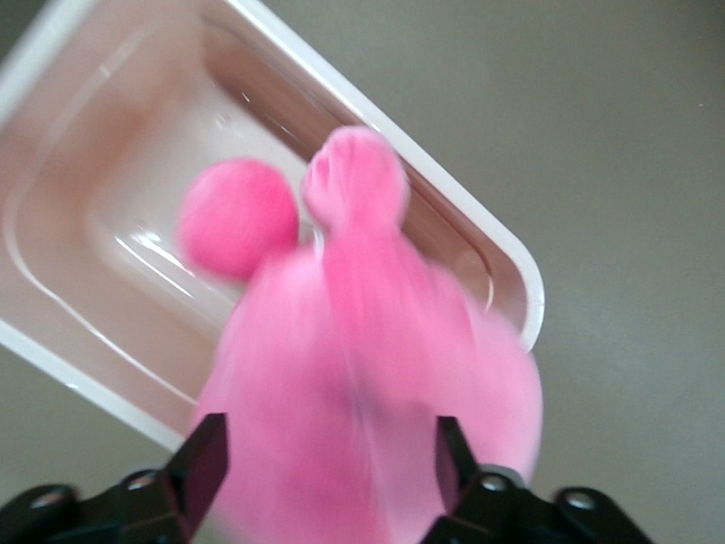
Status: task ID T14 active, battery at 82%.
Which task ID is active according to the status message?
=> The active task ID is T14.
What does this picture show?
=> A fuzzy pink plush object is between two black gripper jaws, above a shiny plastic tub on a plain greenish-grey surface.
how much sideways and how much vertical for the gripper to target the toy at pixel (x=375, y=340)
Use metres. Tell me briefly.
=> Slide 0.016 meters right and 0.027 meters up.
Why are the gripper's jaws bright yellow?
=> They aren't yellow; they're black.
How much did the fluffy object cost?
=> The photo can't tell that.
